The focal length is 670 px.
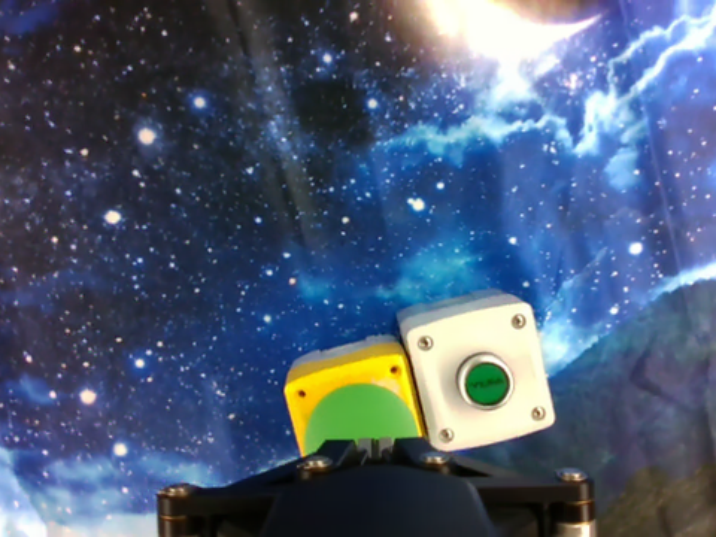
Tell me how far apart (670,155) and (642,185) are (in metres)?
0.026

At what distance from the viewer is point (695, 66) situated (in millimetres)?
423

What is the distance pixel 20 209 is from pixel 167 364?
0.423 feet

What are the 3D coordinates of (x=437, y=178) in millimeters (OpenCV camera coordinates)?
(50, -57, 424)

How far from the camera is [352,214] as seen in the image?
16.70 inches

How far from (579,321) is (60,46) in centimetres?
36.3

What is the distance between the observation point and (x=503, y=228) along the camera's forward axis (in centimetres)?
42.8

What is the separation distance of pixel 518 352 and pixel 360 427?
0.110m

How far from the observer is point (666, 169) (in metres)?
0.429

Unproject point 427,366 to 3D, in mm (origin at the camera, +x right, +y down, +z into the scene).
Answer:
(37, 53, 362)

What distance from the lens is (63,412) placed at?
1.405 ft

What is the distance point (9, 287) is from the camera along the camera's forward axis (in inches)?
16.58

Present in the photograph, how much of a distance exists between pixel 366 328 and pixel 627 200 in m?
0.187

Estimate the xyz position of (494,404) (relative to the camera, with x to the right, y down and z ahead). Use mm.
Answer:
(72, 72, 352)

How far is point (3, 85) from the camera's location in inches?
16.18

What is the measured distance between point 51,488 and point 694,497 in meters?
0.421

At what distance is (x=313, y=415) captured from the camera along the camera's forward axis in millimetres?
337

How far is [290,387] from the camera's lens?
368 millimetres
